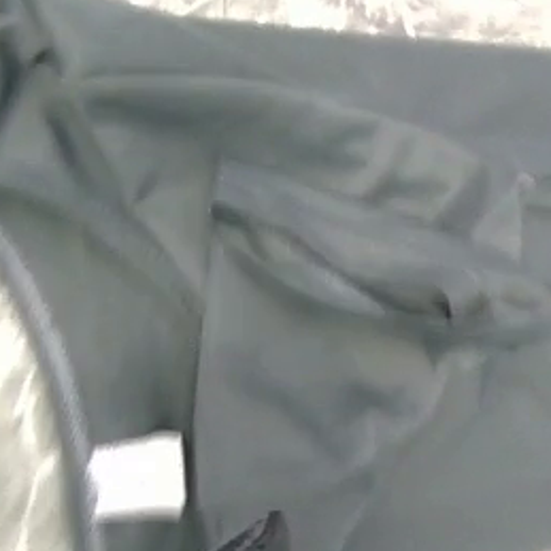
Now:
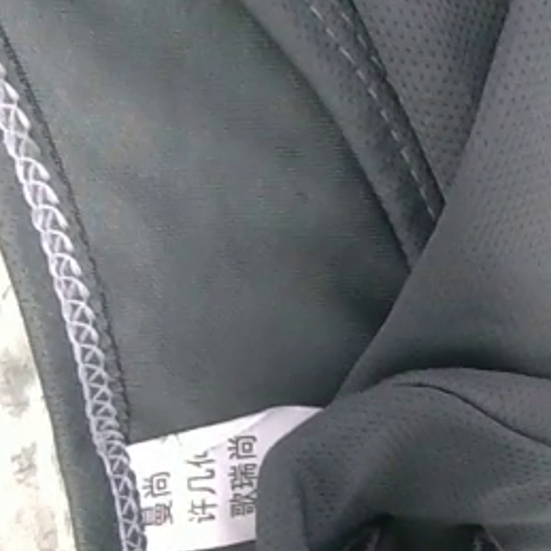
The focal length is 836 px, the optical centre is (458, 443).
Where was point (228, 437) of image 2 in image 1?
[133, 445]
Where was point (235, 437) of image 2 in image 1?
[136, 445]
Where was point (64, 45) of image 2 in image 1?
[64, 288]
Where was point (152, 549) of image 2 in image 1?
[99, 504]
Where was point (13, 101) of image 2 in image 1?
[44, 309]
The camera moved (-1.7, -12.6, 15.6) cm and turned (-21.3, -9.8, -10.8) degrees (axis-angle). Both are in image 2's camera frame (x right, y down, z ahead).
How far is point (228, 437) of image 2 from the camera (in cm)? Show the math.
Same point in image 1: (133, 445)
Lens distortion: small
Without the rotation = (133, 445) rotated by (21.3, 9.8, 10.8) degrees = (305, 77)
Parallax in y = 77 - 437 = -360 px
Pixels from centre = 77 - 443 = -366 px
Depth = (focal length * move down - pixels from centre * move ahead) / parallax = (836 * (-12.6) - (-366) * 15.6) / (-360) = (-10533.6 - (-5709.6)) / (-360) = -4824 / (-360) = 13.4 cm
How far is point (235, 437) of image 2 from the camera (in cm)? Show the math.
Same point in image 1: (136, 445)
Lens distortion: small
Without the rotation = (136, 445) rotated by (21.3, 9.8, 10.8) degrees = (308, 78)
Parallax in y = 78 - 437 = -359 px
Pixels from centre = 78 - 443 = -365 px
Depth = (focal length * move down - pixels from centre * move ahead) / parallax = (836 * (-12.6) - (-365) * 15.6) / (-359) = (-10533.6 - (-5694)) / (-359) = -4839.6 / (-359) = 13.5 cm
